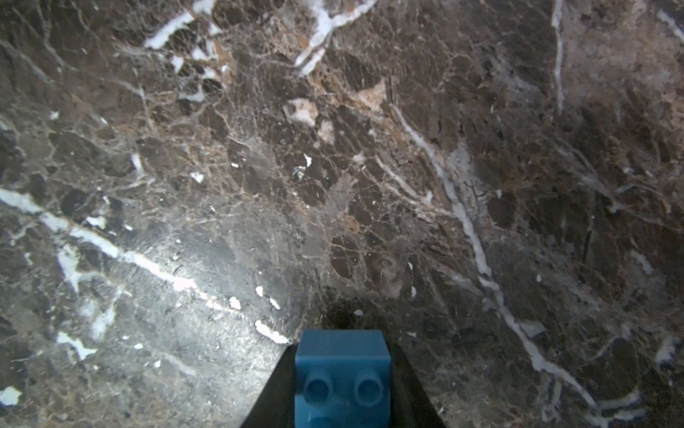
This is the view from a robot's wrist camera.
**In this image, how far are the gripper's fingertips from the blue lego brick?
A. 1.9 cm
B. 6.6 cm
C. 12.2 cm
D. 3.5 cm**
A.

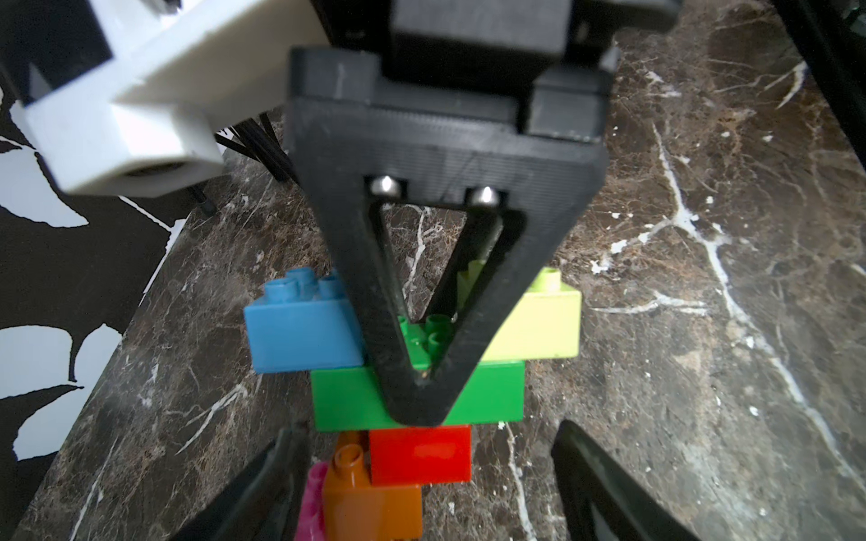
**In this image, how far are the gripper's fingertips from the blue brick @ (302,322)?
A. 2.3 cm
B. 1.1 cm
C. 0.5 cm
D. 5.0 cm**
D.

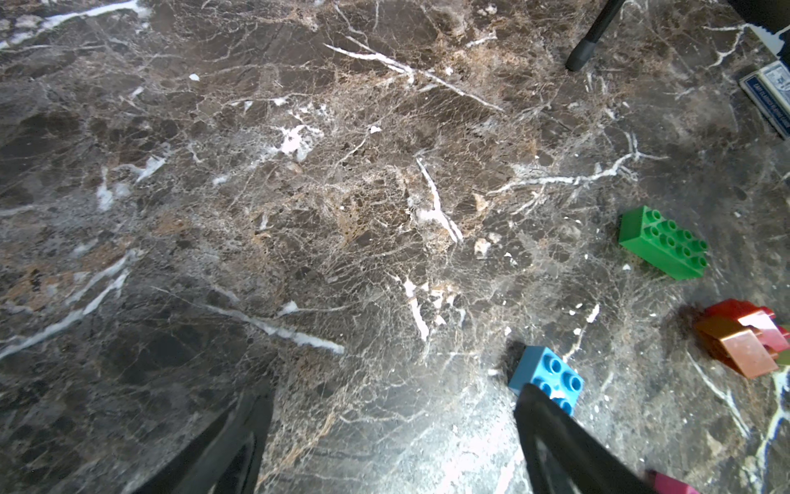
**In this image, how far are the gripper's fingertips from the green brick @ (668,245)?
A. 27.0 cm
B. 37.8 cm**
A.

